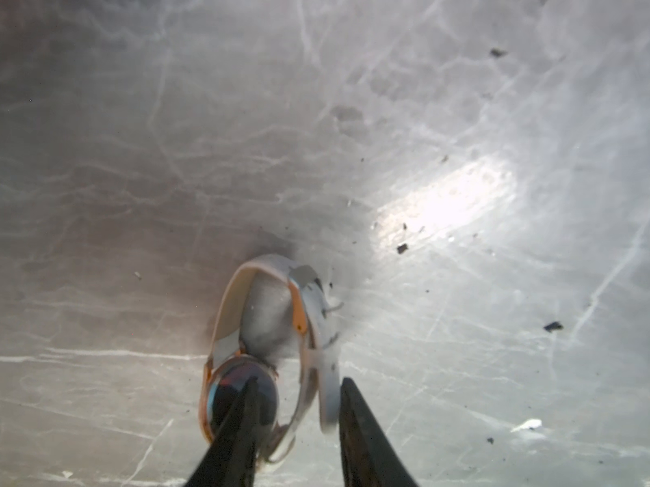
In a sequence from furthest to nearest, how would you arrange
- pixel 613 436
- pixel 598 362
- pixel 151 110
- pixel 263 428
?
1. pixel 613 436
2. pixel 598 362
3. pixel 263 428
4. pixel 151 110

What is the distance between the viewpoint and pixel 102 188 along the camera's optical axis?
7.6 cm

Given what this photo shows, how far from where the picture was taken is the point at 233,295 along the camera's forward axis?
0.305 feet

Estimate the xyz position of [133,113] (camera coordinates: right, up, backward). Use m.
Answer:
(-0.051, 0.032, -0.067)

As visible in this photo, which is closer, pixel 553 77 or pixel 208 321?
pixel 553 77

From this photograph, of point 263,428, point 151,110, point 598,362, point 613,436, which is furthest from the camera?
point 613,436

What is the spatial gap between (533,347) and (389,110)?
0.104m

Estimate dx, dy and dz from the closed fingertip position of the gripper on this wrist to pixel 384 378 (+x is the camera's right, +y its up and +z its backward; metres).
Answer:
(0.033, -0.005, -0.024)

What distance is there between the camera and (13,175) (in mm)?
72

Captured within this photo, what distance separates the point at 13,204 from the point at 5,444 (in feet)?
0.484

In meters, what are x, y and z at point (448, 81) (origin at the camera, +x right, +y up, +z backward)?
(0.030, 0.037, -0.070)

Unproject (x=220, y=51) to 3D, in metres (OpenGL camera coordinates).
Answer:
(-0.025, 0.043, -0.063)

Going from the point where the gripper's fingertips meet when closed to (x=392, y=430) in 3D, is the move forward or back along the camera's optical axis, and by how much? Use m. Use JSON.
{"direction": "forward", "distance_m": 0.042}

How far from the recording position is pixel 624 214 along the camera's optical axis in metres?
0.089

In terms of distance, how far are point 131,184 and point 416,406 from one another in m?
0.141

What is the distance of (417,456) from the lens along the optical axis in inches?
5.86

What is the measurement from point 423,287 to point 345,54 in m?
0.071

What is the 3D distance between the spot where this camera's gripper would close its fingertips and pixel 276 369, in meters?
0.022

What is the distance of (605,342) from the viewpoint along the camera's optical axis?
0.115 metres

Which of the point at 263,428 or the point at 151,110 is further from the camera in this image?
the point at 263,428

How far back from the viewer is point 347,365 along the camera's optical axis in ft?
0.377

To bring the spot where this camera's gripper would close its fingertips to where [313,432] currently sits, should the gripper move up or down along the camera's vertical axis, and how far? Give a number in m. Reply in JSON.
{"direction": "down", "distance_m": 0.038}

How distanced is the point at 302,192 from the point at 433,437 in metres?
0.134

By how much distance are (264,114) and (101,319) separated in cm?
9.5

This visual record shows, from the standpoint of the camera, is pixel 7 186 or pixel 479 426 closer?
pixel 7 186

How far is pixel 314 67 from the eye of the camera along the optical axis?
66 mm

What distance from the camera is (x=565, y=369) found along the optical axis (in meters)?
0.121
